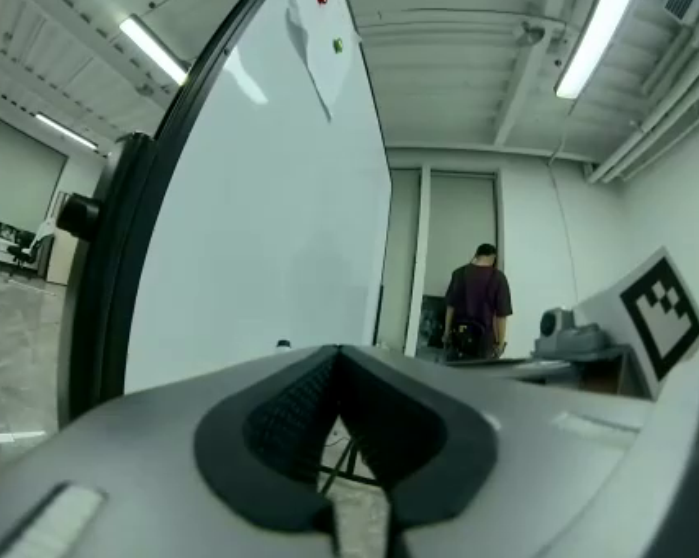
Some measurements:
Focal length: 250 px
Need depth of the whiteboard at (x=261, y=221) from the camera. Answer in inches. 9.5 inches
Is the camera closer to the spot at (x=393, y=311) than to the spot at (x=342, y=125)? (Y/N) N
Estimate the true distance between the whiteboard at (x=261, y=221) and the spot at (x=534, y=313). Answer in inches. 94.5 inches
The spot at (x=298, y=362) and the spot at (x=256, y=58): which one is nearer to the camera? the spot at (x=298, y=362)
